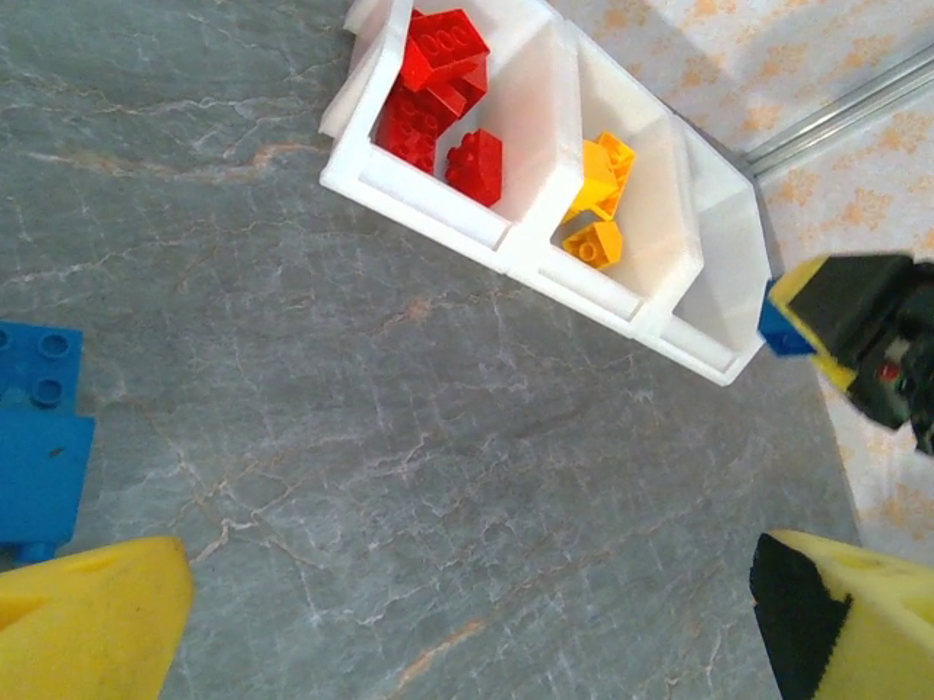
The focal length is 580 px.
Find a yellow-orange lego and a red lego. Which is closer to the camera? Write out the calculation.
Yellow-orange lego: pixel (594, 244), depth ≈ 41.1 cm
Red lego: pixel (475, 164), depth ≈ 35.0 cm
Comparison: 35.0 < 41.1
Closer: red lego
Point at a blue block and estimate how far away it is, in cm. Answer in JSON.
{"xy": [40, 358], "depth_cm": 19.0}
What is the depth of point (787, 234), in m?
0.778
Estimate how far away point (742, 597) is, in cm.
43.3
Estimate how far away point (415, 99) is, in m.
0.340
